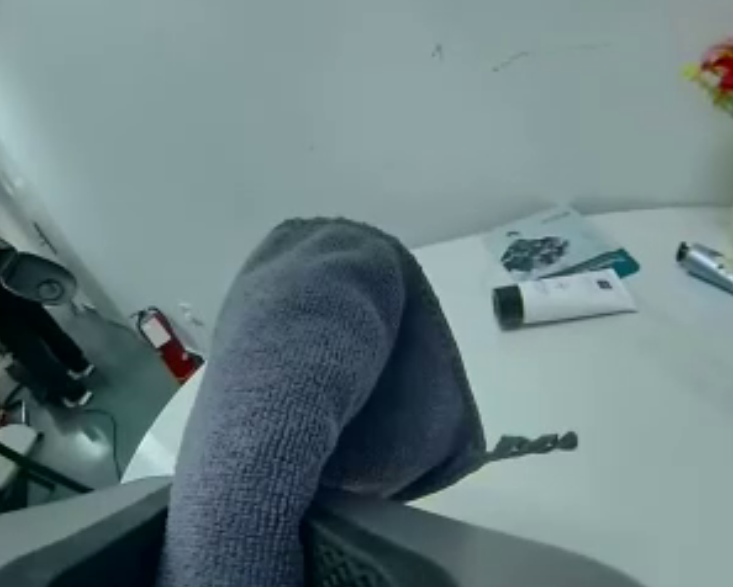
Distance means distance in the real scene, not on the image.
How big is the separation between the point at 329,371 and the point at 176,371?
1885 mm

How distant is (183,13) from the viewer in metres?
0.495

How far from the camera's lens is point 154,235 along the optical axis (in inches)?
44.36

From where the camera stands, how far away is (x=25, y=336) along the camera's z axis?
1.664m

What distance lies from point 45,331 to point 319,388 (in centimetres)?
262.6

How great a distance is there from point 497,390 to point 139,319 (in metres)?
1.705

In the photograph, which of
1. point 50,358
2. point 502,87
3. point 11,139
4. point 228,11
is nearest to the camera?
point 502,87

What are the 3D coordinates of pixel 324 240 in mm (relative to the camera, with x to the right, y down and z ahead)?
(-13, -17, 121)

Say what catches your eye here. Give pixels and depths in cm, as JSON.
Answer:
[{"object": "cloth", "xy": [304, 418], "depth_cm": 8.1}]

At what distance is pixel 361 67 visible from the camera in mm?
462

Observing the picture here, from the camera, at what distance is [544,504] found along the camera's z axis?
223mm

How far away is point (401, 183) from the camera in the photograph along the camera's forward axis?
55.6 centimetres

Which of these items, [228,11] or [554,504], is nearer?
[554,504]

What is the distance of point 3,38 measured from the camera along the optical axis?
29.92 inches

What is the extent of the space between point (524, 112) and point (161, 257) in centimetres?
122.9

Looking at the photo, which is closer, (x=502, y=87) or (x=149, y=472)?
(x=149, y=472)

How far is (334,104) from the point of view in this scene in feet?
1.699

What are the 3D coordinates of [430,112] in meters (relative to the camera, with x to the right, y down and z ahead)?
(0.090, -0.225, 0.465)
